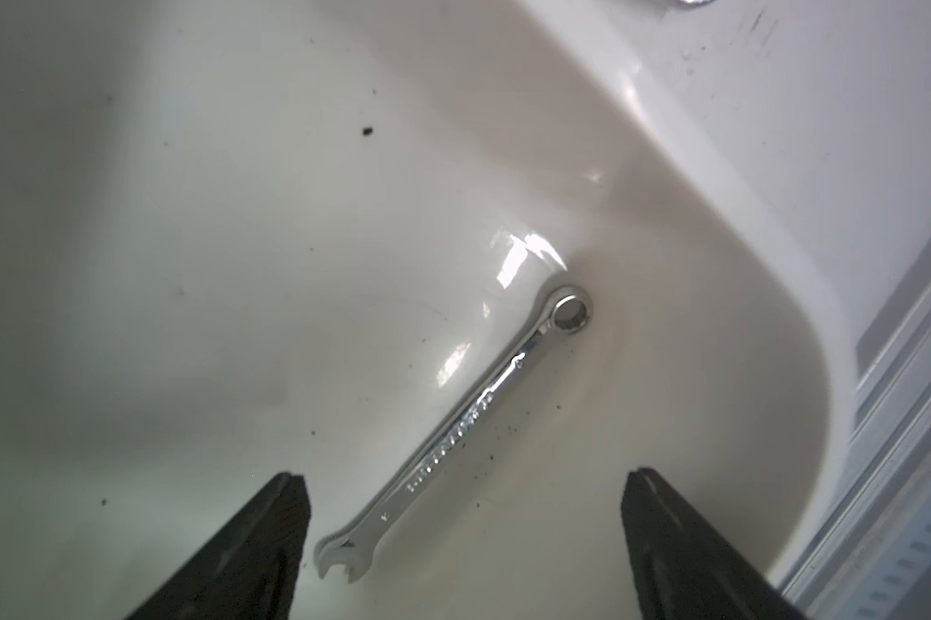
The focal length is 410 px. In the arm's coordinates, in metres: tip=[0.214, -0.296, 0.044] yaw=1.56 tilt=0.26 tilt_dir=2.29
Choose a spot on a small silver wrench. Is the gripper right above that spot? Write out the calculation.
Small silver wrench: pixel (471, 414)
Where the gripper would land: (450, 397)
Gap right in the image: about 0.007 m
Gap up in the image: about -0.007 m
Image right, in the arm's axes = (cos(yaw), sin(yaw)) = (cos(1.56), sin(1.56)) = (0.011, 1.000)
Image up, in the arm's axes = (-sin(yaw), cos(yaw)) = (-1.000, 0.011)
Move = gap right * image right + gap up * image up = 0.007 * (0.011, 1.000) + (-0.007) * (-1.000, 0.011) = (0.007, 0.007) m
Target = tip + move = (0.214, -0.296) + (0.007, 0.007) = (0.221, -0.289) m
Distance to move = sqrt(0.007^2 + 0.007^2) = 0.010 m
Lined up (within 0.02 m)? 0.010 < 0.02, so yes
